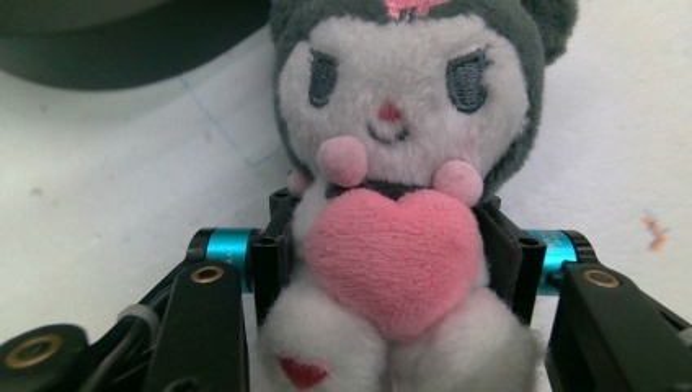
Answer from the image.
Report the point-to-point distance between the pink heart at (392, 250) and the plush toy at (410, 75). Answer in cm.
It comes to 2.8 centimeters.

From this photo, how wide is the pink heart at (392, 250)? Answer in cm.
Somewhere near 2.3 centimeters.

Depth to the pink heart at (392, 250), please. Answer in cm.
Estimated at 4.8 centimeters.

